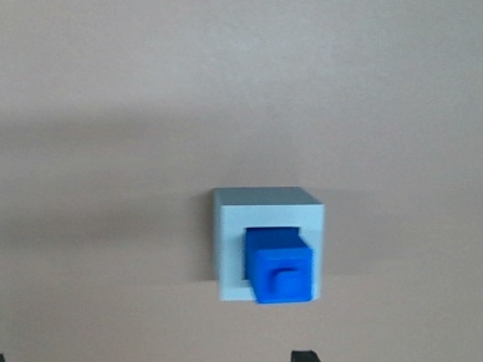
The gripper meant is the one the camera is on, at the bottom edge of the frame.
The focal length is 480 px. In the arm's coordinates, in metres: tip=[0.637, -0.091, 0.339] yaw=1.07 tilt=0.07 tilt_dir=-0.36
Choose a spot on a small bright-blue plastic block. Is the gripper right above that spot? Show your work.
Small bright-blue plastic block: at (279, 259)
Where the gripper would land: (172, 171)
Gap right in the picture ≈ 0.085 m
Gap up in the picture ≈ -0.049 m
Picture right, in the arm's axes = (cos(yaw), sin(yaw)) = (cos(1.07), sin(1.07)) = (0.480, 0.877)
Picture up, in the arm's axes = (-sin(yaw), cos(yaw)) = (-0.877, 0.480)
Move = gap right * picture right + gap up * picture up = 0.085 * (0.480, 0.877) + (-0.049) * (-0.877, 0.480) = (0.084, 0.051) m
Target = tip + move = (0.637, -0.091) + (0.084, 0.051) = (0.721, -0.040) m
Distance to move = sqrt(0.084^2 + 0.051^2) = 0.098 m
Lined up (within 0.02 m)? 0.098 >= 0.02, so no
